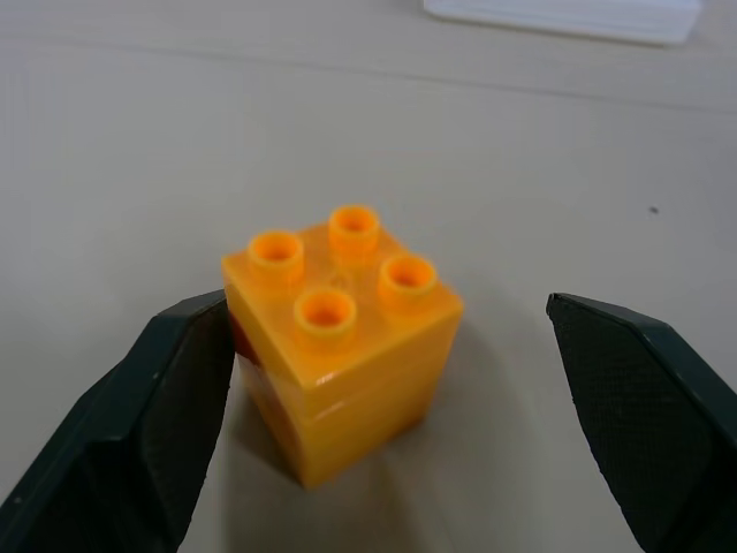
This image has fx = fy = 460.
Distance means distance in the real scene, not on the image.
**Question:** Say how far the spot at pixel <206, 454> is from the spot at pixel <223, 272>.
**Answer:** ~33 mm

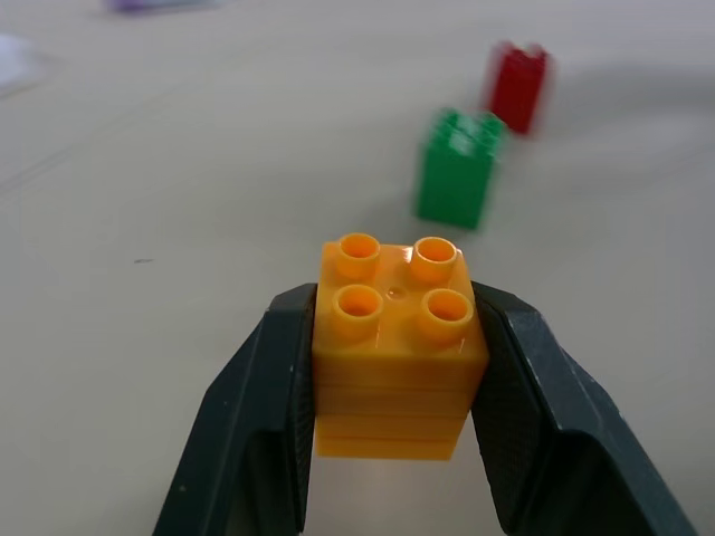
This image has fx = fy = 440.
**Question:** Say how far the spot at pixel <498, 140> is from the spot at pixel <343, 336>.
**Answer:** ~141 mm

